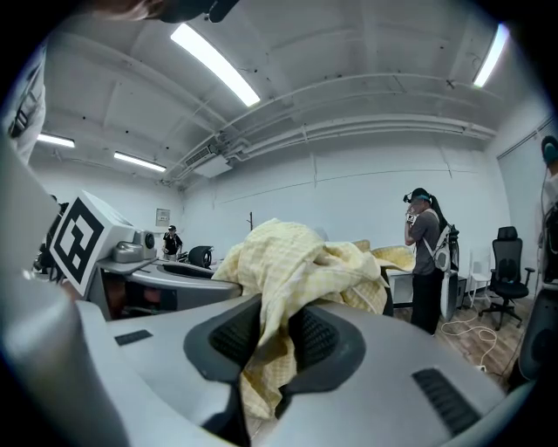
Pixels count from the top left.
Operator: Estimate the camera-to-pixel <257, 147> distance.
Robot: Roughly 1.98 m.
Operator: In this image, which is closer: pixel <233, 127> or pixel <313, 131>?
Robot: Pixel <313, 131>.
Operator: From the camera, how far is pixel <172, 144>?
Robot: Roughly 2.23 m.
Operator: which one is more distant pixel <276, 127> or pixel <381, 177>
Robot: Pixel <276, 127>.
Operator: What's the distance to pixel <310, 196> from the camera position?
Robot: Roughly 2.11 m.
